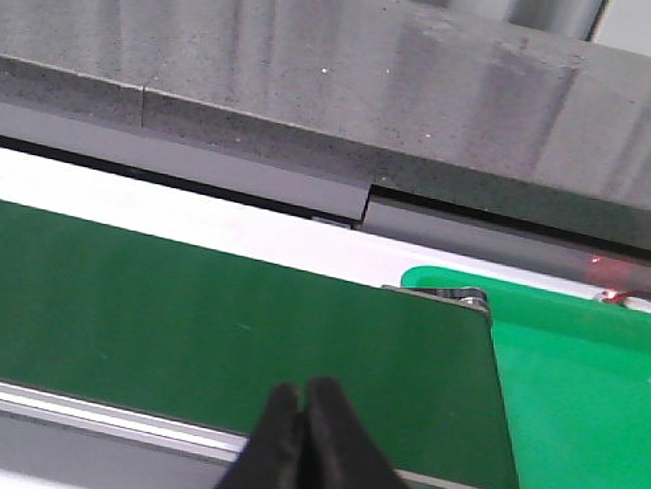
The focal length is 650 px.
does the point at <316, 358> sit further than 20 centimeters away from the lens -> yes
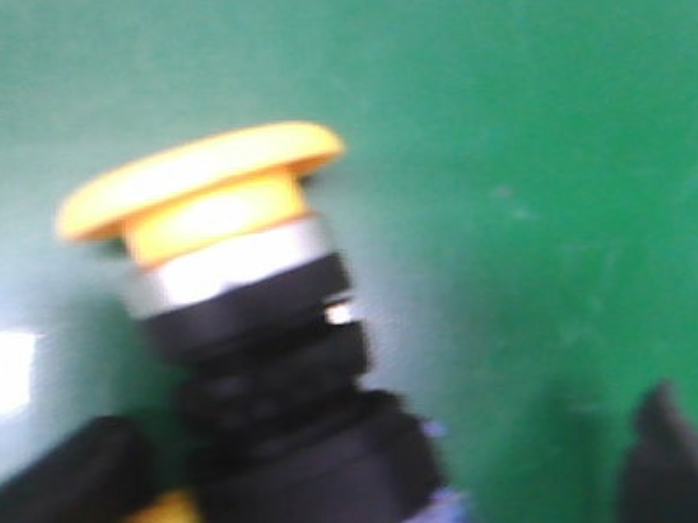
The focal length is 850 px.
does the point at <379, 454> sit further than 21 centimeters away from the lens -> no
